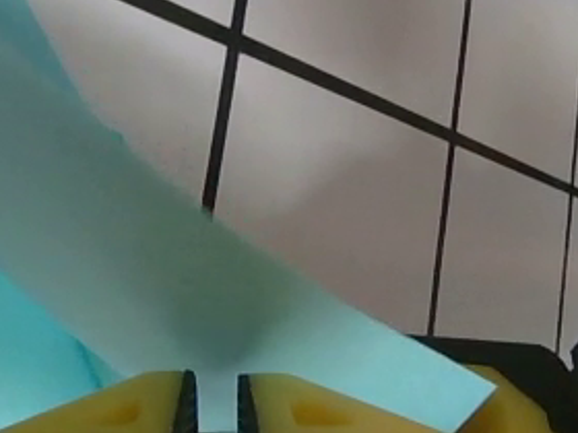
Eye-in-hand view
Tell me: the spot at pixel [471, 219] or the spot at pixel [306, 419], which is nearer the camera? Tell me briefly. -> The spot at pixel [306, 419] is in front.
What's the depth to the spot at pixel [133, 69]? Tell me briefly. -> It's roughly 14.7 cm from the lens.
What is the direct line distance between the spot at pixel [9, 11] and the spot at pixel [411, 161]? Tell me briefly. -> Best guess: 13.2 cm.
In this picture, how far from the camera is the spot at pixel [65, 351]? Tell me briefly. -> Looks like 13.9 cm.
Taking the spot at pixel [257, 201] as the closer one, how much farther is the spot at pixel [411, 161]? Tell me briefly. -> I'd say 5.1 cm.
